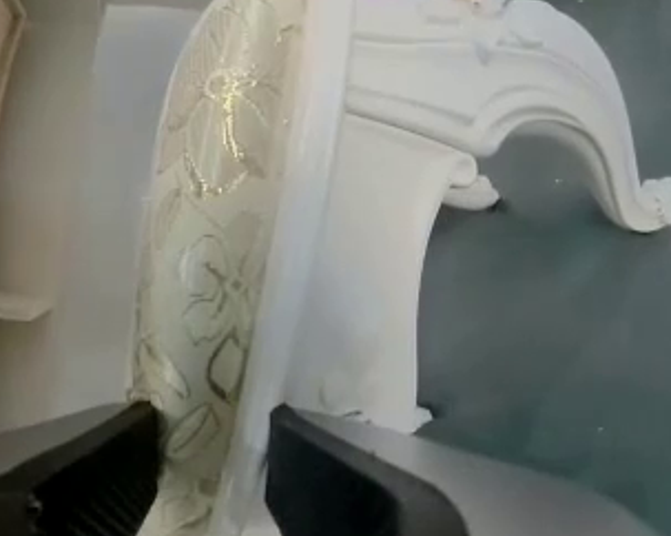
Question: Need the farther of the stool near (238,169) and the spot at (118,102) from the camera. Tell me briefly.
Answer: The spot at (118,102) is the more distant one.

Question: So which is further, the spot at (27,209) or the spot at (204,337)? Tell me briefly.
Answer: The spot at (27,209).

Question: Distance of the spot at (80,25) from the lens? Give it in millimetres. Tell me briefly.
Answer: 280 mm.

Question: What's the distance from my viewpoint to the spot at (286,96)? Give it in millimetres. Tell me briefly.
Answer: Looks like 90 mm.

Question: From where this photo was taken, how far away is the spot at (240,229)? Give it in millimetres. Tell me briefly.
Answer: Looks like 90 mm.

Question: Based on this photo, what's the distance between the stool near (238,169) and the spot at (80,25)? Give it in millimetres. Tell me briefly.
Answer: 442 mm

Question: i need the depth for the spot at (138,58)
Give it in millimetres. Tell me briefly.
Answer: That's 345 mm.

